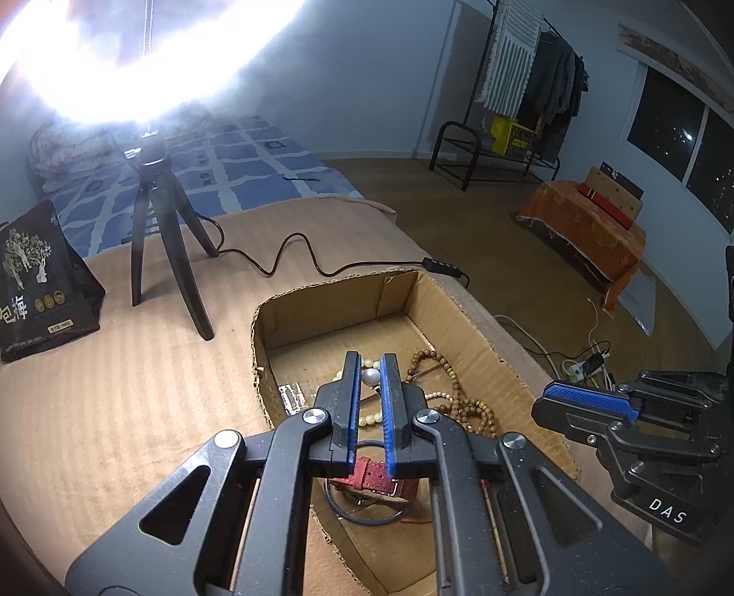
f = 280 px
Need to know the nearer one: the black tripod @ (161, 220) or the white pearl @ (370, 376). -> It looks like the white pearl is nearer.
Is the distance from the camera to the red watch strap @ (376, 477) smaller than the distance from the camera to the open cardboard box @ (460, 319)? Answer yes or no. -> yes
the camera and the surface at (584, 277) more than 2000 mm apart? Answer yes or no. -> no
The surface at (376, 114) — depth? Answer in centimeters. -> Looks like 155.1 cm.
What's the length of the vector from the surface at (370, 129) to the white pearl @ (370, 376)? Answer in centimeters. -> About 183.9 cm.
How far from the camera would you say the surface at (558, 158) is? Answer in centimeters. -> Depth: 210.4 cm.
